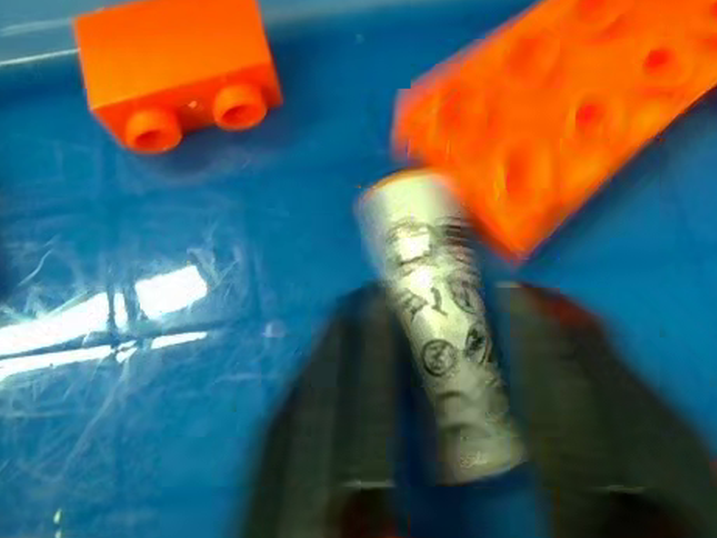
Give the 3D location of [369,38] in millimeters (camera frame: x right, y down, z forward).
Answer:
(2, -45, 119)

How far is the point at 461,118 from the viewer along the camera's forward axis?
0.339 ft

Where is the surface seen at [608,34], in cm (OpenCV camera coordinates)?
(4.3, -4.1, 10.6)

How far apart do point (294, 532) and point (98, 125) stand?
0.293ft

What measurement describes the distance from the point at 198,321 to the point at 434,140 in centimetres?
5.2

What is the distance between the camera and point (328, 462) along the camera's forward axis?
0.07 meters

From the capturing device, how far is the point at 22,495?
0.10m

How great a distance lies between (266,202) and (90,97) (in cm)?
3.5

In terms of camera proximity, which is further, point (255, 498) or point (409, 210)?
point (409, 210)

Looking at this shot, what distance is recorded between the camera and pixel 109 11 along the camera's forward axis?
10.5cm

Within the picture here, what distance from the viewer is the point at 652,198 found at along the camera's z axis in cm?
11.1

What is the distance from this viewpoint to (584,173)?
101mm

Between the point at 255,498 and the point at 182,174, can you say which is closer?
the point at 255,498

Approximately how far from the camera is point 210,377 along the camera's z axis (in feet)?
0.35

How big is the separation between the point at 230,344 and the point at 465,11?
0.256 ft

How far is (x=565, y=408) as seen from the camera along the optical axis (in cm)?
7.3

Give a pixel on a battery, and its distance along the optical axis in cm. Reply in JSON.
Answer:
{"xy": [437, 342], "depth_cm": 9.5}

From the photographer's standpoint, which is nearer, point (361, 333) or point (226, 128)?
point (361, 333)
